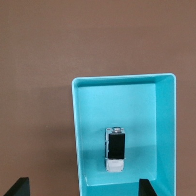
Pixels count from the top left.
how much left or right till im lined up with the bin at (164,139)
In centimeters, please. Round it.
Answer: Right 19 cm.
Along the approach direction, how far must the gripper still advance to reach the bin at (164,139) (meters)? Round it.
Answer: ~0.33 m.
